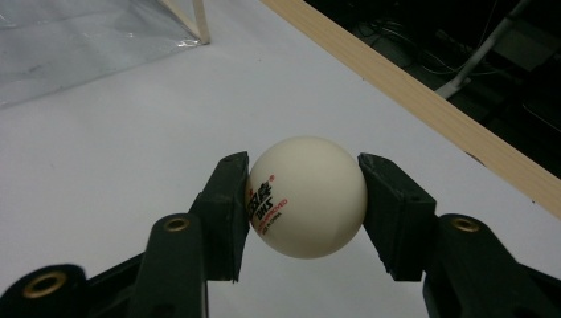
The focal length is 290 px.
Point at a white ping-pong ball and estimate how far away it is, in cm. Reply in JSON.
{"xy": [306, 184], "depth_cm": 7.9}
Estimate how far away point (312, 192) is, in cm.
7.9
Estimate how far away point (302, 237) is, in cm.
8.0
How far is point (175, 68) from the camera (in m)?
0.29
